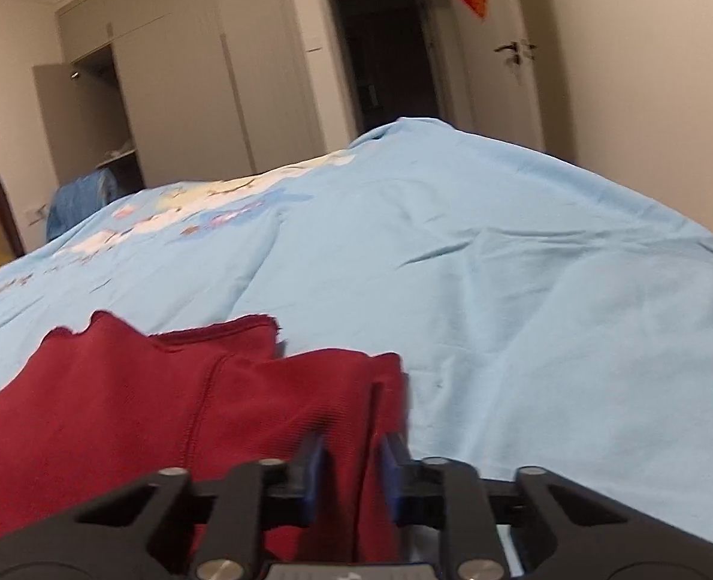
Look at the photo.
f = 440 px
Point to a red garment, then give the depth in metres.
Answer:
(118, 417), 0.19 m
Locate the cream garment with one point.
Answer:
Cream garment not visible.
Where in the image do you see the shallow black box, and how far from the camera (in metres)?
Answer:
Not in frame.
